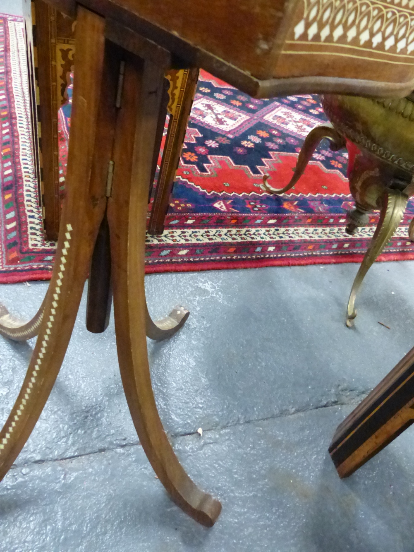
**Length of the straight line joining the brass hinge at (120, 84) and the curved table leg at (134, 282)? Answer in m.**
0.257

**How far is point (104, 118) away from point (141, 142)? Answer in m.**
0.051

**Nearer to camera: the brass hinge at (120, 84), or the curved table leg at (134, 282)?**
brass hinge

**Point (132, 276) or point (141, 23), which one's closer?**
point (141, 23)

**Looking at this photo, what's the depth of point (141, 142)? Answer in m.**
0.687

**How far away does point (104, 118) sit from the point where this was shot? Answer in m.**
0.672

